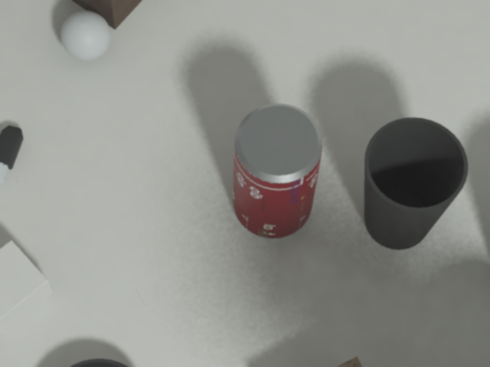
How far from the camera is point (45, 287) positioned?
1009mm

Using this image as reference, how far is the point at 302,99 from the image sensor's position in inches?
43.50

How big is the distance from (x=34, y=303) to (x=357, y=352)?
260 mm

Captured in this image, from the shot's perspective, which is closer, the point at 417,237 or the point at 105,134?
the point at 417,237

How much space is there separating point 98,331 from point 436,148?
30.4cm

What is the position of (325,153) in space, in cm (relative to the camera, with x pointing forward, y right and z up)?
(108.5, 6.8, 2.6)

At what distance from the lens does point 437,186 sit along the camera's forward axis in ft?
3.363

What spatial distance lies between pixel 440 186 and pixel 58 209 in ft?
1.027

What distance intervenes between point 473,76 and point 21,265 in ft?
1.386

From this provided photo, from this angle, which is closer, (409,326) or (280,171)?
(280,171)

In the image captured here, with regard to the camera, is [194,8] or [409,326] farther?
[194,8]

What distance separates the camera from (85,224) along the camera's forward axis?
3.459 feet

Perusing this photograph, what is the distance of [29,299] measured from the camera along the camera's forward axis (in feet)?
3.288

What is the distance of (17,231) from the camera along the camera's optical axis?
105.1 cm

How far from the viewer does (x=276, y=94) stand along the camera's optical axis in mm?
1107

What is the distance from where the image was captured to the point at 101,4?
1102mm

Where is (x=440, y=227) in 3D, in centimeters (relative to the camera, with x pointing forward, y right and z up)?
(106.0, 16.2, -3.6)
